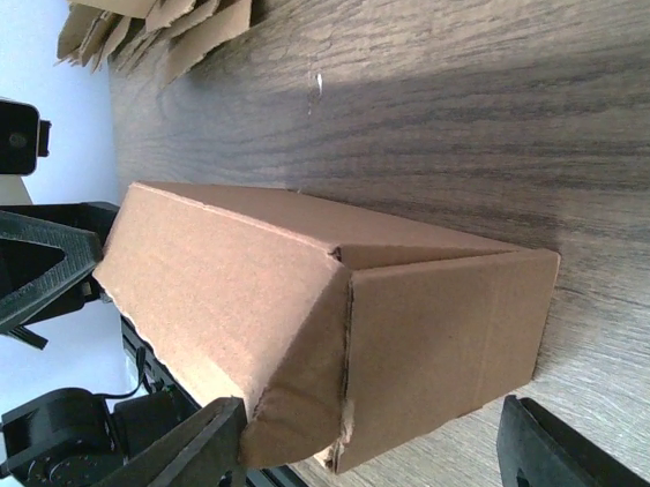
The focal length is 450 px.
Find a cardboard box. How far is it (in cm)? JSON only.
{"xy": [360, 327], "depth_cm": 10.0}
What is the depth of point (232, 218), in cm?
13.6
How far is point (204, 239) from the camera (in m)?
0.143
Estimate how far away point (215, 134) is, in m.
0.361
